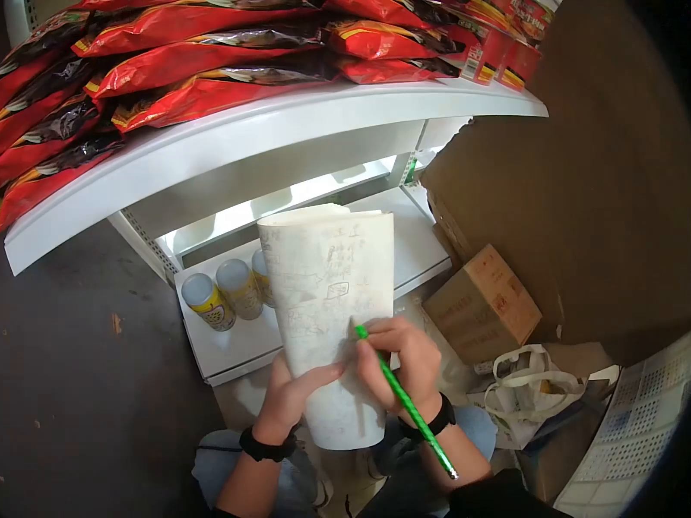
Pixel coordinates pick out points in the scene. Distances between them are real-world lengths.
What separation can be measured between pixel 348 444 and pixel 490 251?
613 mm

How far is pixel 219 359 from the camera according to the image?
0.592 m

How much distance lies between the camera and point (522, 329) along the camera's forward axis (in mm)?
582

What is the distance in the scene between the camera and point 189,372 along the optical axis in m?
0.517

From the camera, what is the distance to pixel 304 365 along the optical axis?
22.7cm

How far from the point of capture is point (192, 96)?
14.0 centimetres

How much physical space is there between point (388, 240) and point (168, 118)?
200 millimetres

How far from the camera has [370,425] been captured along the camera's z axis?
0.914ft

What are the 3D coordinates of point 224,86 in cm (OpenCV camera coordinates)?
(-8.5, -12.8, 15.0)

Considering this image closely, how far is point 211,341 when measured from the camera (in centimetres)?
61.1

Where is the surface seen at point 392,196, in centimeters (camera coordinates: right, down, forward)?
(17.4, -22.6, 94.9)

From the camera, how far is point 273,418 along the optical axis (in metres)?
0.223

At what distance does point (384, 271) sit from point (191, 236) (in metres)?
0.777

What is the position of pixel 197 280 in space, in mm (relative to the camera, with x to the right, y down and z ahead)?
(-311, 48, 495)

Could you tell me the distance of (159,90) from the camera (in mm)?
147
